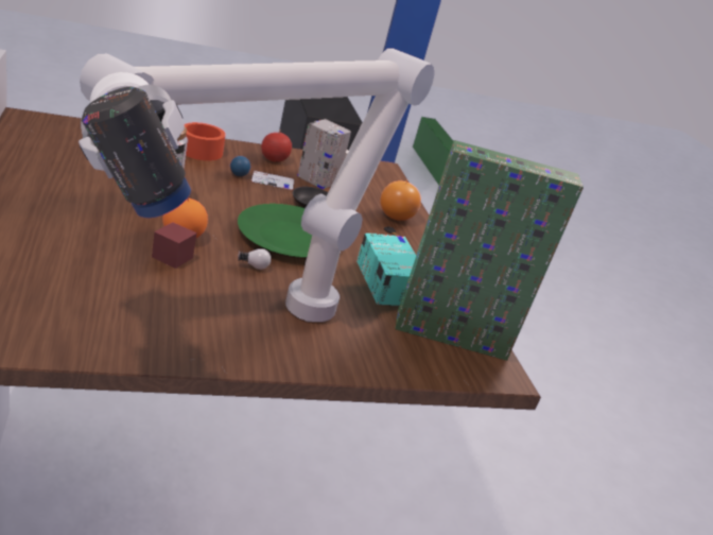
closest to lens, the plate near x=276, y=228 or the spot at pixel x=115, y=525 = the plate near x=276, y=228
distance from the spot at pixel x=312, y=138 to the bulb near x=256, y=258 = 0.43 metres
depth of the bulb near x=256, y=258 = 1.15 metres
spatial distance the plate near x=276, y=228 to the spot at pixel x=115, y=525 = 0.92 metres
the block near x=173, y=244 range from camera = 1.09 metres
